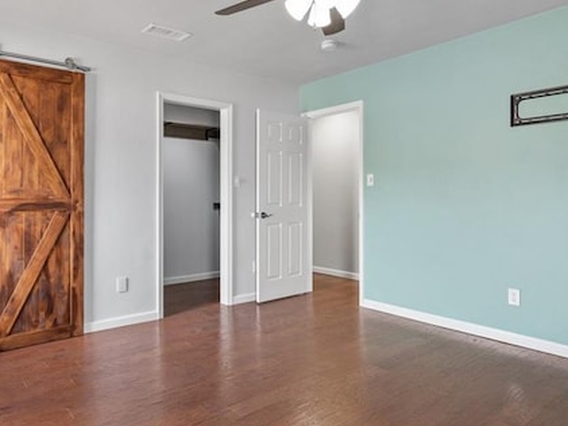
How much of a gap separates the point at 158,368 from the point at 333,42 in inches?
117

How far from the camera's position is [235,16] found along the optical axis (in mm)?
3148

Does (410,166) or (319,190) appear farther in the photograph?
(319,190)

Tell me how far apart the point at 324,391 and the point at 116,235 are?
2202mm

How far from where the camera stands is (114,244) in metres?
3.72

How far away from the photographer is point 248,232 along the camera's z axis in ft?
15.7

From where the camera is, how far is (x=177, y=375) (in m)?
2.82

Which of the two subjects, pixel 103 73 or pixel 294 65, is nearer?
pixel 103 73

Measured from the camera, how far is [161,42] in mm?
3629

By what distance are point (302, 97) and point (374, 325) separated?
109 inches

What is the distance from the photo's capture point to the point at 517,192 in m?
3.60

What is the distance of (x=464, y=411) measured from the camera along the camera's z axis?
8.29 ft

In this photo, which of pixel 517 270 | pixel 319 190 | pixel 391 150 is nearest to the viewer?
pixel 517 270

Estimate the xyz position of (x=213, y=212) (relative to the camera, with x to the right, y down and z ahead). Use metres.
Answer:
(-1.03, -0.01, 6.23)

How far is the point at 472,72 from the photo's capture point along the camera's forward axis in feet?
12.5

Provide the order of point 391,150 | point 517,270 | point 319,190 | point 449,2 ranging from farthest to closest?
point 319,190 → point 391,150 → point 517,270 → point 449,2

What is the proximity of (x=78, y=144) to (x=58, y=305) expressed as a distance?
132 cm

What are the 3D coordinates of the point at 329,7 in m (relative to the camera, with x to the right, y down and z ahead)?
(0.22, -0.99, 2.06)

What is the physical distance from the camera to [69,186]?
3379 mm

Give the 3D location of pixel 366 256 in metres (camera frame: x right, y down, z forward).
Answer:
(0.84, 0.45, 4.66)

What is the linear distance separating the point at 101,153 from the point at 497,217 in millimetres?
3359

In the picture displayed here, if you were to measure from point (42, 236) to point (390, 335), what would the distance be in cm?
297
